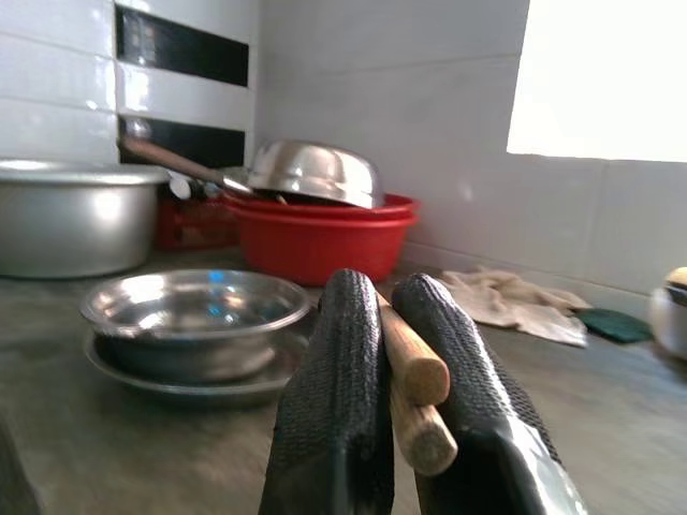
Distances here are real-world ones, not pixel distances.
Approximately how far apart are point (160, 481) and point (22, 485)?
2.51 inches

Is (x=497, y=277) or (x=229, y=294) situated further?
(x=497, y=277)

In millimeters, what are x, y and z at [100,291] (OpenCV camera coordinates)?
(-182, 29, 323)

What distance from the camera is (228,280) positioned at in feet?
1.291

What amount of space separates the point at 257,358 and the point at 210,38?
843mm

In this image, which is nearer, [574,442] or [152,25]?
[574,442]

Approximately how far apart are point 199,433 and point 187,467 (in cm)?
2.8

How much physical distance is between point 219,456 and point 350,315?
20.3cm

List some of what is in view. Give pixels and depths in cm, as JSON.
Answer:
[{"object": "chopsticks", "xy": [412, 364], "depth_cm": 6.2}]

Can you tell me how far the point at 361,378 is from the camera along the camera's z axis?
62 mm

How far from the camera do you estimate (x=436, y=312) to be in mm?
80

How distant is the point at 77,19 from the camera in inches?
29.77

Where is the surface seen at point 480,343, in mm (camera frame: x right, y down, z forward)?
(22, 15, 72)

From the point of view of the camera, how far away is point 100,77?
0.797 m

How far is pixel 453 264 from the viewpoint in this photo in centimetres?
70.8

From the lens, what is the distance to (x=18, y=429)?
246mm

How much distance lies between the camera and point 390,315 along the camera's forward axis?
8.3 centimetres
